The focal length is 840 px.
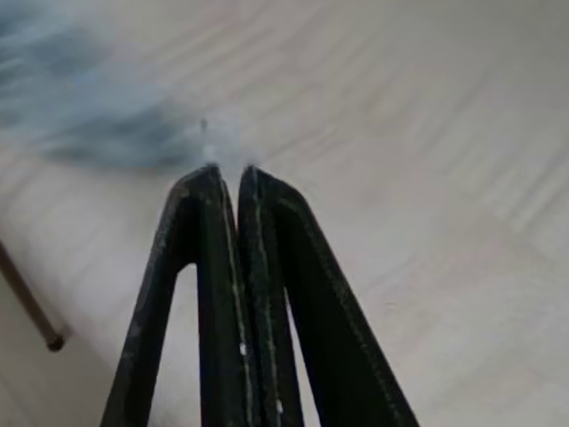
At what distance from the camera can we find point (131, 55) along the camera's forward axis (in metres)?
0.35

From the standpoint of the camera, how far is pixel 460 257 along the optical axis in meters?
0.29

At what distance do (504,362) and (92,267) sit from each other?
0.15m

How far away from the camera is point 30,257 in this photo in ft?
1.06

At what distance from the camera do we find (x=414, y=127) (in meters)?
0.32

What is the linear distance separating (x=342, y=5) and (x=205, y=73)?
6.4cm

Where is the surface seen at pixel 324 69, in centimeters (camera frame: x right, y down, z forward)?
(1.4, -5.8, 34.1)

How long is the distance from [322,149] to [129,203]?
7.6cm

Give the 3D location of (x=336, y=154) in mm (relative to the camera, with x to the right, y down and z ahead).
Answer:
(18, -23, 320)

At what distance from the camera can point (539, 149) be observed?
0.31m

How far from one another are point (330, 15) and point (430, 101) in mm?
60

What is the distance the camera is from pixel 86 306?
12.03 inches

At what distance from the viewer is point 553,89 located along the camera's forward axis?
0.32m

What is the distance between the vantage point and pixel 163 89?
0.34 meters

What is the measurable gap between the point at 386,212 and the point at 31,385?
0.94 metres

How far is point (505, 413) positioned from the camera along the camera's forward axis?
268mm

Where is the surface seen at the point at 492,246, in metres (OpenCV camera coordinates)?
(0.068, 0.010, 0.296)
